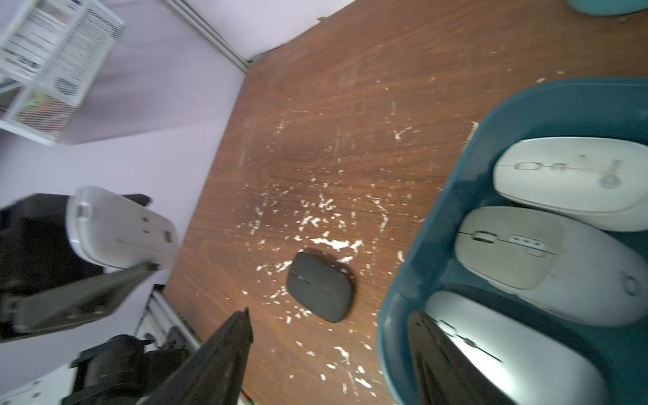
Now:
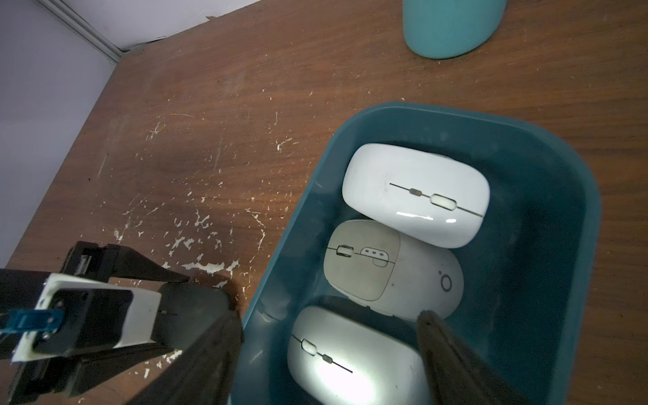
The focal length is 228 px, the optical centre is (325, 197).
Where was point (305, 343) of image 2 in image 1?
[441, 324]
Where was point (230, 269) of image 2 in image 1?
[354, 247]
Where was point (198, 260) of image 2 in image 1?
[325, 236]
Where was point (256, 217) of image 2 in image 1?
[377, 202]
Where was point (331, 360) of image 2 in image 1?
[474, 345]
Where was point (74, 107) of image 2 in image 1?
[219, 112]
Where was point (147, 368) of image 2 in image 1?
[288, 316]
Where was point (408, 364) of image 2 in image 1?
[576, 368]
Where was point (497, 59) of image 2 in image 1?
out of view
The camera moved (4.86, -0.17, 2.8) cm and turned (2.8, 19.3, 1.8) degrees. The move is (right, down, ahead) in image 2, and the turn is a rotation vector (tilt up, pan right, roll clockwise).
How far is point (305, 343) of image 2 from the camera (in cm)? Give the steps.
Same point in image 1: (441, 324)
Lens distortion: small, but non-square pixels can throw off triangulation
Depth ≈ 18.0 cm
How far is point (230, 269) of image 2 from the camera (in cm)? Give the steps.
Same point in image 1: (354, 247)
Lens distortion: small
Corrected for the turn = (354, 247) rotated by (-2.8, -19.3, -1.8) degrees = (278, 260)
Parallax in x = 278 - 230 = 48 px
Pixels from centre = 278 - 325 = -47 px
Depth = (focal length * move right - pixels from centre * move ahead) / parallax = (228 * 4.86 - (-47) * 2.8) / 48 = (1108.08 - (-131.6)) / 48 = 1239.68 / 48 = 25.8 cm
